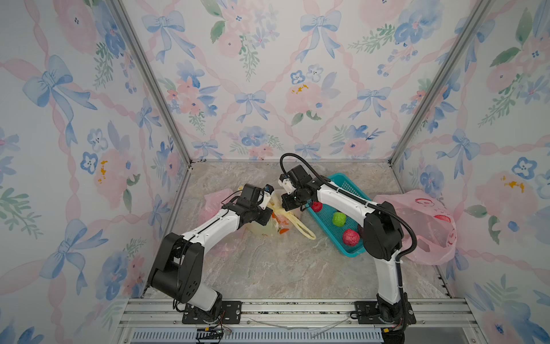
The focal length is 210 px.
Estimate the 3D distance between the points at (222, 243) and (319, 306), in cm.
44.3
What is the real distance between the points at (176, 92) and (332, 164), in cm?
86.7
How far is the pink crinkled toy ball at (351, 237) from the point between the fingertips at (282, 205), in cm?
31.0
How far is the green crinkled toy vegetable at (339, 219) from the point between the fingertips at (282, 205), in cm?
25.5
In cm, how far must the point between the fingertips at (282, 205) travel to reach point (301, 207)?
13.0
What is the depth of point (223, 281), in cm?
82.6
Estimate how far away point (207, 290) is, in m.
0.60
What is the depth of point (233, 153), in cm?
123.0
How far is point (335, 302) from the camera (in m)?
0.79
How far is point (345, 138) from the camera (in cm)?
116.5
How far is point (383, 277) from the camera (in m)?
0.64
